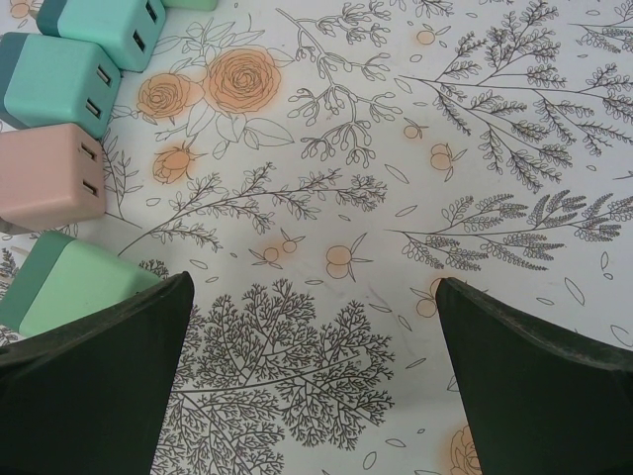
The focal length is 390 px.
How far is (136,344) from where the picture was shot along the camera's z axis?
4.10 inches

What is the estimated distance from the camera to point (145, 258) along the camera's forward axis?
0.178m

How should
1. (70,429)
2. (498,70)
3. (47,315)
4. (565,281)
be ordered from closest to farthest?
(70,429)
(47,315)
(565,281)
(498,70)

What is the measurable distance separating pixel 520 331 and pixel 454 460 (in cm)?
9.0

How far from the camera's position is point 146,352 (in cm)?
11.0

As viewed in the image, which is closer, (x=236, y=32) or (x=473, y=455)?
(x=473, y=455)

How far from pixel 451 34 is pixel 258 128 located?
11.2 centimetres

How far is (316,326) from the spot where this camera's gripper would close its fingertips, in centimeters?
2.7

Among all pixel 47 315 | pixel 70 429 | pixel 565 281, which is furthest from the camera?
pixel 565 281

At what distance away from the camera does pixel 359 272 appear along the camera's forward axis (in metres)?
0.172

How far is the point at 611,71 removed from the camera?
0.626 ft

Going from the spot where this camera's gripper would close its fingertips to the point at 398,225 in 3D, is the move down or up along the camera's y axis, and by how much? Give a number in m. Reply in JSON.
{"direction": "up", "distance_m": 0.024}

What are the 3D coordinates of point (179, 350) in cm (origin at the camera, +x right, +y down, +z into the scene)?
(-4.9, 4.0, 13.7)

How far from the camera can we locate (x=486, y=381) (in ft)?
0.345

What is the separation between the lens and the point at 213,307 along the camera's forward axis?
17.1 cm

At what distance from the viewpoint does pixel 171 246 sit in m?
0.179

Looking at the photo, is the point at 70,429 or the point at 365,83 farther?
the point at 365,83

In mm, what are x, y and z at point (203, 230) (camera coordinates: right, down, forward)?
(-53, -3, 180)

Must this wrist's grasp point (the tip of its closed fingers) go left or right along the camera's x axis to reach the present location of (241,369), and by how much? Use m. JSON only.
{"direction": "left", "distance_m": 0.031}

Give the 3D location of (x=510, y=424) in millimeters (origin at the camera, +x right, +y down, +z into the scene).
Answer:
(46, 45, 92)

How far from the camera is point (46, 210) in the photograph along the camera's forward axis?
161mm

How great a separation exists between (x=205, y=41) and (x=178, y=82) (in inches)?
1.09

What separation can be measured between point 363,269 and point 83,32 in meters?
0.169

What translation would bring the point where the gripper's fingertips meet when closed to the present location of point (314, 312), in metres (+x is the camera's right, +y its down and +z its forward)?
(0.000, 0.014, 0.020)

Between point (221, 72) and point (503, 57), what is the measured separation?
0.145 m

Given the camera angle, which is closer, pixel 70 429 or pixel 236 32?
pixel 70 429

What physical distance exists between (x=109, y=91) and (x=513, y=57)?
20.4 centimetres
